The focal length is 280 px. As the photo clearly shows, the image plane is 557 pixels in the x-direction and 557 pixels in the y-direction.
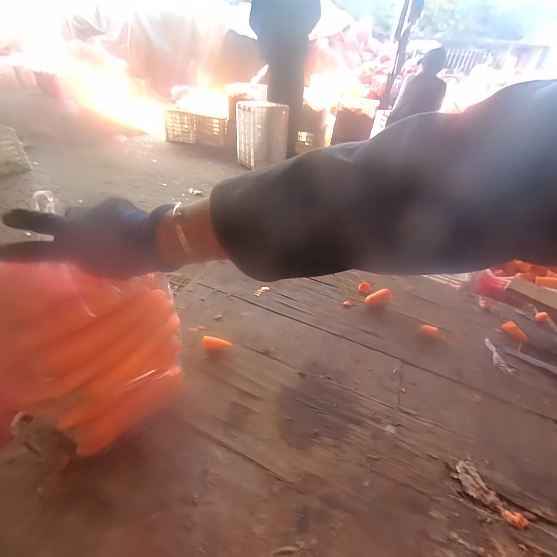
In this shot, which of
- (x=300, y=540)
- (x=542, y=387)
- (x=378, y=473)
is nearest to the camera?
(x=300, y=540)

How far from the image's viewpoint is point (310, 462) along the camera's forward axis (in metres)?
0.476

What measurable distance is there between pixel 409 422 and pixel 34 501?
0.636 m

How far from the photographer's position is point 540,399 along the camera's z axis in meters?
0.612

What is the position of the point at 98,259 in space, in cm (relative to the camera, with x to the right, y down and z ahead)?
(-18.3, -1.9, 28.2)

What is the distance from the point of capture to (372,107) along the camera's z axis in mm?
2229

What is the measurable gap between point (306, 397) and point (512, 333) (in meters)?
0.596

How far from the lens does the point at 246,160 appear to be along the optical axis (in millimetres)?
2514

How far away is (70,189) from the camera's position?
1.732 m

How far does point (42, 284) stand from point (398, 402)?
0.632 m

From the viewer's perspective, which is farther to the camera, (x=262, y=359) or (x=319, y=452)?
(x=262, y=359)

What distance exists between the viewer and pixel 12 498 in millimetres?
417

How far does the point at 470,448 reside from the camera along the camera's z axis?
514 mm

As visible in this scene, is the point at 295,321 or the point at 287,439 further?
the point at 295,321

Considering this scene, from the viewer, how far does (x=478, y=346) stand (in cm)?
70.5

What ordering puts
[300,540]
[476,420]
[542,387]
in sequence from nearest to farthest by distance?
1. [300,540]
2. [476,420]
3. [542,387]

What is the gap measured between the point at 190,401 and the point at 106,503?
0.182 meters

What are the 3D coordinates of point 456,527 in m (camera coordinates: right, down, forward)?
(0.271, 0.379, 0.423)

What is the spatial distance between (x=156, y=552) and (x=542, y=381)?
838mm

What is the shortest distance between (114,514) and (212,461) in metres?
0.149

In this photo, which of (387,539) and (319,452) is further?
(319,452)

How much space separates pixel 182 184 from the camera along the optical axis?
2.126 meters

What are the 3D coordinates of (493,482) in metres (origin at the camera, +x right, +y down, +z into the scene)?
(0.366, 0.349, 0.474)
